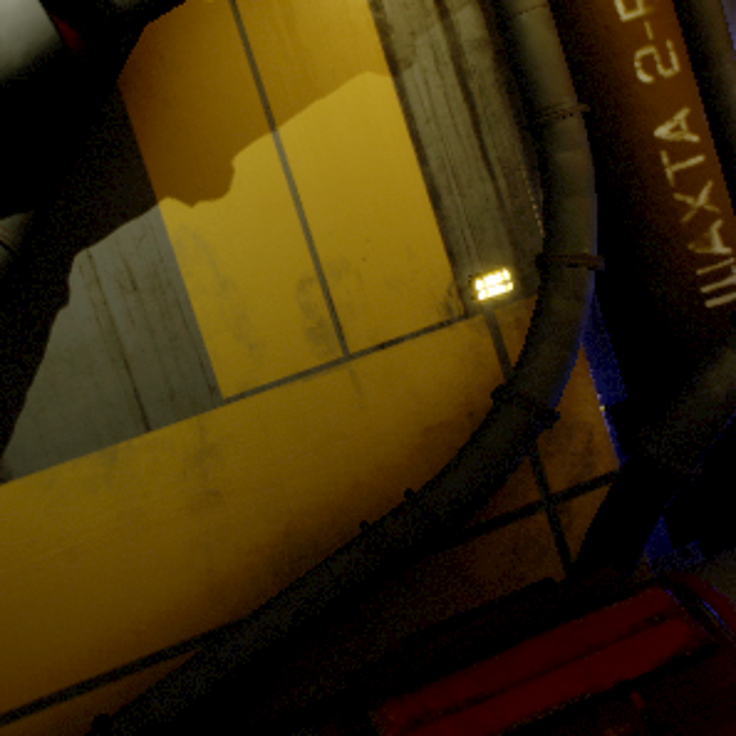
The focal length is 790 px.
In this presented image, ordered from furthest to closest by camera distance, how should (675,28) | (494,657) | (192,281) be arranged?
(675,28) > (192,281) > (494,657)

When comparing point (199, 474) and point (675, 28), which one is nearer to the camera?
point (199, 474)

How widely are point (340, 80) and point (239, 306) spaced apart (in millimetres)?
1228

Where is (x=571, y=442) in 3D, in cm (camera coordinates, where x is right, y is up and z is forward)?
(102, -37, 438)

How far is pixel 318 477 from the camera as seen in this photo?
4002mm

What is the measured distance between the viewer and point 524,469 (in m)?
4.32

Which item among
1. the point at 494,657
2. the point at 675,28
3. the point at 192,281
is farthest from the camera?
the point at 675,28

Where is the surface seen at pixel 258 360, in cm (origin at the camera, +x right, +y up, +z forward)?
(-55, 4, 386)

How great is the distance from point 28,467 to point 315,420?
1.39m

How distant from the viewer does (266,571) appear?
3.97m

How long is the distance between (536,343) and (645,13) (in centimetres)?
171

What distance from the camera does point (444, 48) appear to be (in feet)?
13.0

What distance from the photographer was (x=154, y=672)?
3860mm

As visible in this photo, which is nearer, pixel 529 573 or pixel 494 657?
pixel 494 657

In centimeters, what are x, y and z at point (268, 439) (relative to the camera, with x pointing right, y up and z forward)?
(-51, -34, 391)

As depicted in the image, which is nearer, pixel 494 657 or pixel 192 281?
pixel 494 657

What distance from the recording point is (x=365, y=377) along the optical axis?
4.02m

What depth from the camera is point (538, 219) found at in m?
4.21

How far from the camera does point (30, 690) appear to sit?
3.70 metres

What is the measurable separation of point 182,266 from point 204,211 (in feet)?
0.94

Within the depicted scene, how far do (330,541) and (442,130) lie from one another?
214 cm

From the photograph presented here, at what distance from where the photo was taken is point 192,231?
370 centimetres

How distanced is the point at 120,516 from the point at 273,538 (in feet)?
2.49
